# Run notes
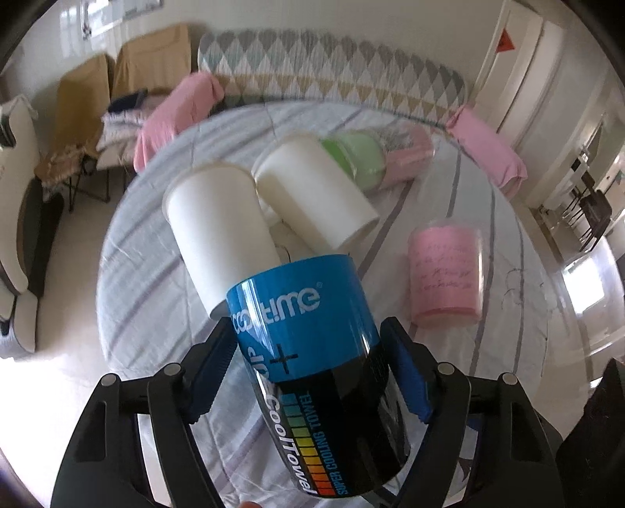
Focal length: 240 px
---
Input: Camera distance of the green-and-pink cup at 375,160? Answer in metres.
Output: 0.199 meters.
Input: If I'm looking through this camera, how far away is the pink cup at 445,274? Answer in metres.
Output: 0.141 meters.
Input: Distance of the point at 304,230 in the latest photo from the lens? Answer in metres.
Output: 0.161 meters.
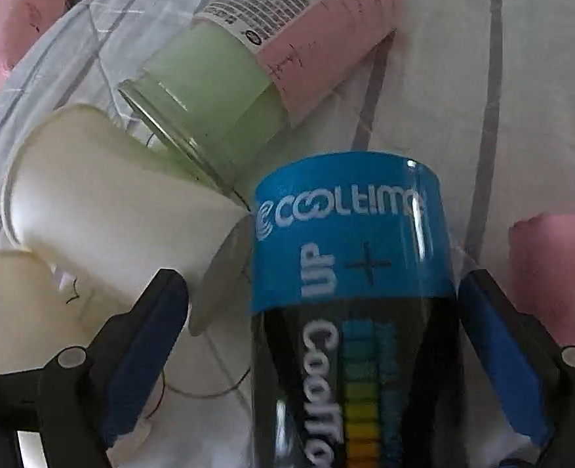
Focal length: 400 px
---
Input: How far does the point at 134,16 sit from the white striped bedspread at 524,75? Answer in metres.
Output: 0.257 meters.
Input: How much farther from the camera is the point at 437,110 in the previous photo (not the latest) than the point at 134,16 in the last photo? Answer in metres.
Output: 0.852 meters.
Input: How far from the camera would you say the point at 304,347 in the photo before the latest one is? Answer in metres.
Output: 0.086 meters.
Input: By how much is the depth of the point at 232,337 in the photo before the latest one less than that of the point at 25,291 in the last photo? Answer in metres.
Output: 0.024 meters.
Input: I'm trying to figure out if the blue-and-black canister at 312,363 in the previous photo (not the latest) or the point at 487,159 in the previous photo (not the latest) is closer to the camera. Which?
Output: The blue-and-black canister at 312,363 in the previous photo (not the latest).
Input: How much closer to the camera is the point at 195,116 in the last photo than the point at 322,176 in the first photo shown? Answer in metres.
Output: 0.025 meters.
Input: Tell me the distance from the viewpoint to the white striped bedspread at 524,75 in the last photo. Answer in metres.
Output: 0.169 meters.
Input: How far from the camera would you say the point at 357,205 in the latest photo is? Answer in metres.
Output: 0.101 meters.
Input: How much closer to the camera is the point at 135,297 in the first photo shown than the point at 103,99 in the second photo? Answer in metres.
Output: 0.064 meters.
